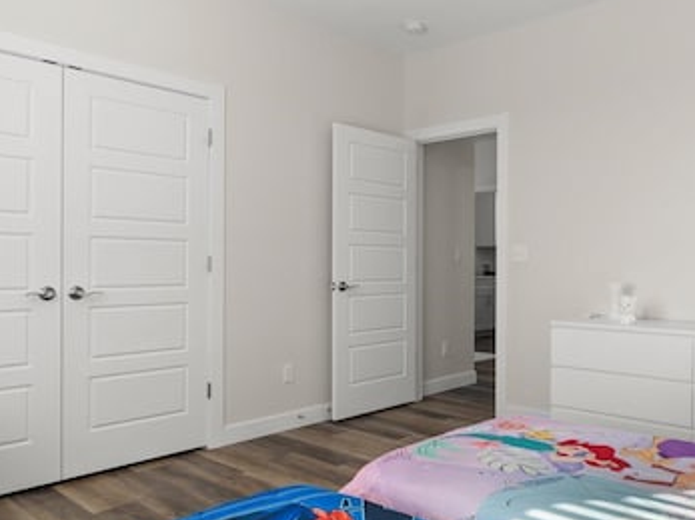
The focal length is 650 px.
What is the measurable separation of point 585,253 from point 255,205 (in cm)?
214

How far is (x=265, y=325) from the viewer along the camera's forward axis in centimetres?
436

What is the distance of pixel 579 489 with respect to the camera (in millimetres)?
1634

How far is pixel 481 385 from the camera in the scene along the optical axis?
5.69 meters

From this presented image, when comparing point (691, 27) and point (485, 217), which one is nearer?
point (691, 27)

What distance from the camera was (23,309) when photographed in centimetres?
347

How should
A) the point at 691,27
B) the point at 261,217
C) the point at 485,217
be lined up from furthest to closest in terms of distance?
the point at 485,217 > the point at 261,217 > the point at 691,27

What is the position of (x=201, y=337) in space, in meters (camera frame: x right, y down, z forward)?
(-0.83, 0.45, 4.08)

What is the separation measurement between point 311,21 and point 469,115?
1288 mm

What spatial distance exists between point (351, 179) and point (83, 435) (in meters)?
2.23

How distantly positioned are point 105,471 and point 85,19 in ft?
7.77

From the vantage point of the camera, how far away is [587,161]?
4002 mm

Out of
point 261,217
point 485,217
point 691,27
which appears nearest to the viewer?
point 691,27

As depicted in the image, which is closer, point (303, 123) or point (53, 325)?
point (53, 325)

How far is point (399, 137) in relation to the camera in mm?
5015

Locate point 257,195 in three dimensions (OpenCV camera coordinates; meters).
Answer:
(-0.55, -0.42, 4.29)

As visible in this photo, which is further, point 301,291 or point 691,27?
point 301,291

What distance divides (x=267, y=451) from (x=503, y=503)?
2575 millimetres

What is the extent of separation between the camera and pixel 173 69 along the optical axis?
3922mm

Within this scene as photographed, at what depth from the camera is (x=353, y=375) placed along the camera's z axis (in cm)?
467

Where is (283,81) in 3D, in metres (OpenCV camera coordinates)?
(-0.40, -1.19, 4.41)

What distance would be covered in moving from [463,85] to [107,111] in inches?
95.3

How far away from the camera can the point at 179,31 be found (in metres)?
3.93
